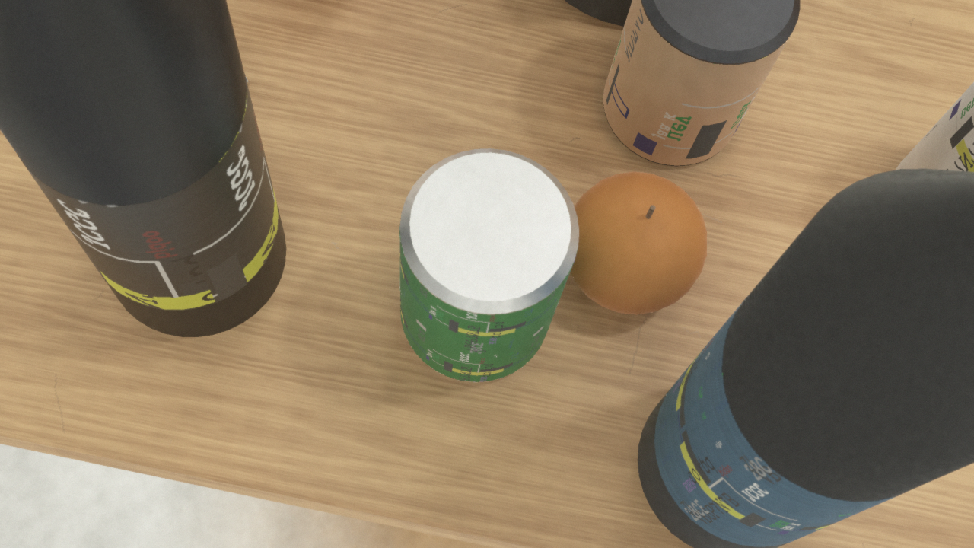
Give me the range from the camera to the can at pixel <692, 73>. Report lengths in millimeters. Approximately 515 millimeters.
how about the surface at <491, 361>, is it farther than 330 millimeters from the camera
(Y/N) Y
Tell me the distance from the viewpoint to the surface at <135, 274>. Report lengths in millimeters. The camera is 473 millimeters from the surface at <135, 274>.
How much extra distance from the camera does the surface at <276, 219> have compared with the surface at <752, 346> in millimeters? About 161 millimeters further away.
